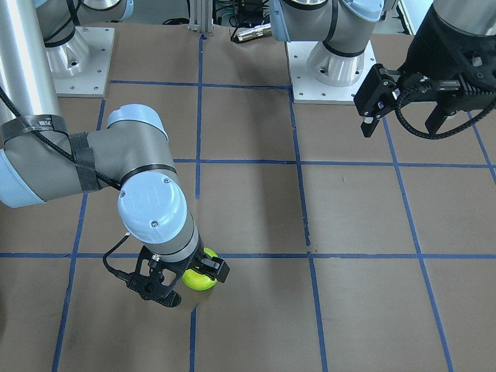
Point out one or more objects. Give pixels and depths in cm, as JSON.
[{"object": "silver metal cylinder", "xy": [257, 31], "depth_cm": 118.4}]
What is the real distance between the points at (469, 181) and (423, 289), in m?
0.32
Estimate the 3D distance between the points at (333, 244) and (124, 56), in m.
0.76
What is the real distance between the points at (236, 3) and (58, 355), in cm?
205.1
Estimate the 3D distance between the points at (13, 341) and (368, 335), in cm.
66.8
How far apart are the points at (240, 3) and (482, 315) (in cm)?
197.3
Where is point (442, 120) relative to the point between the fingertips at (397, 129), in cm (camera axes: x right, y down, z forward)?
4.8, -0.8, -2.3
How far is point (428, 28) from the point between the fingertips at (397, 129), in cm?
15.9
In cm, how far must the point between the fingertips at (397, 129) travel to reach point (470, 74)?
17.6
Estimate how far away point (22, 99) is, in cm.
50.4
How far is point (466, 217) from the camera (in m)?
0.93
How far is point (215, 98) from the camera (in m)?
1.07
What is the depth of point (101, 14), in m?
0.96
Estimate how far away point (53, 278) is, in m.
0.81
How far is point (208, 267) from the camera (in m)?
0.67
